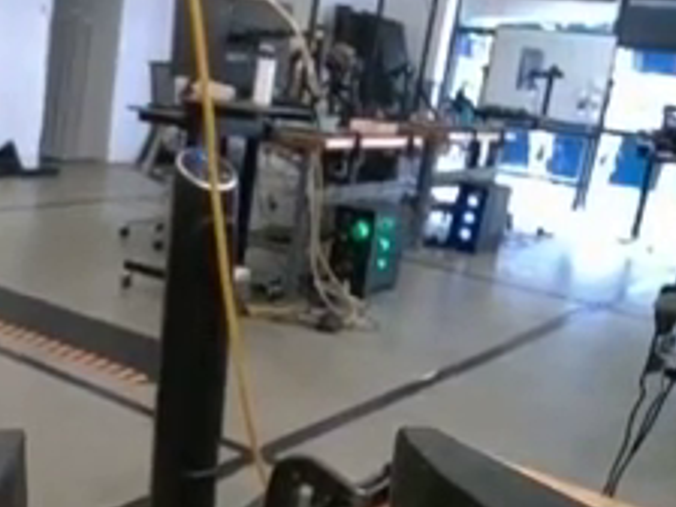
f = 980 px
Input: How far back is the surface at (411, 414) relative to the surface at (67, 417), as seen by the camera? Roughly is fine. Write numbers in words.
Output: Forty-nine centimetres
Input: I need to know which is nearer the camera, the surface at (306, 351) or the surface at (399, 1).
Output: The surface at (306, 351)
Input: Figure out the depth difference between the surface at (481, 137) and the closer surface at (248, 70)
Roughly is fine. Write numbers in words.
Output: Ninety-eight centimetres
